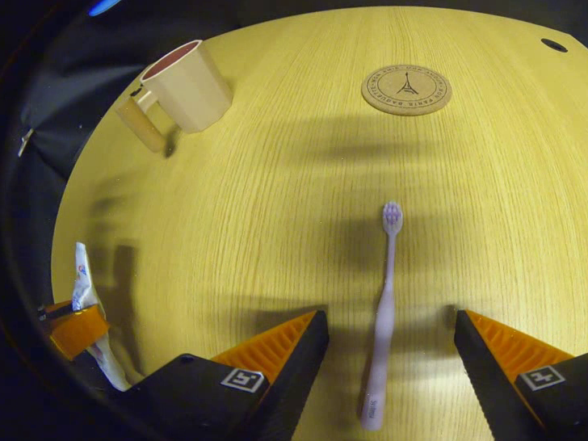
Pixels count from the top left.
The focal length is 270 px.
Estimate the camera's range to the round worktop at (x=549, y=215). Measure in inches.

roughly 4.8 inches

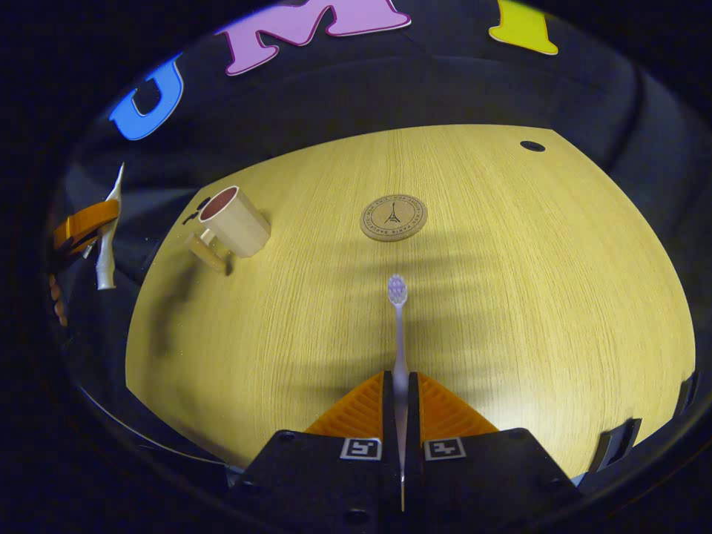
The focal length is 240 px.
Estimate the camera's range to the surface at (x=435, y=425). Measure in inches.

roughly 3.0 inches

